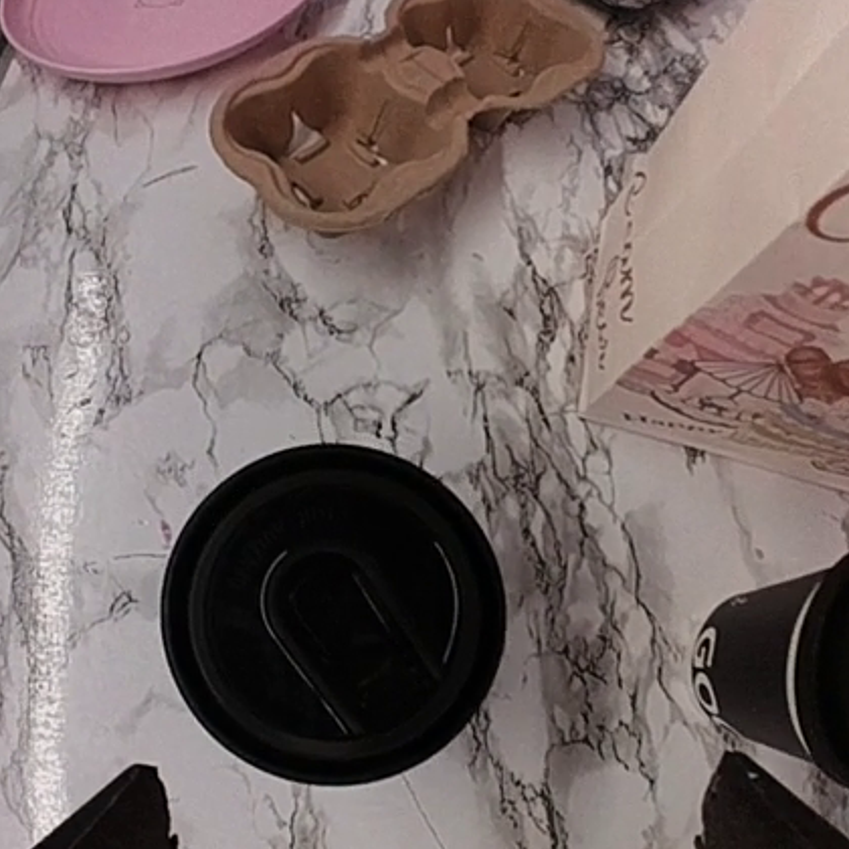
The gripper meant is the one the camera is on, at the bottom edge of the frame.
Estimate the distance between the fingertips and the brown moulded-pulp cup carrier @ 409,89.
Roughly 0.303 meters.

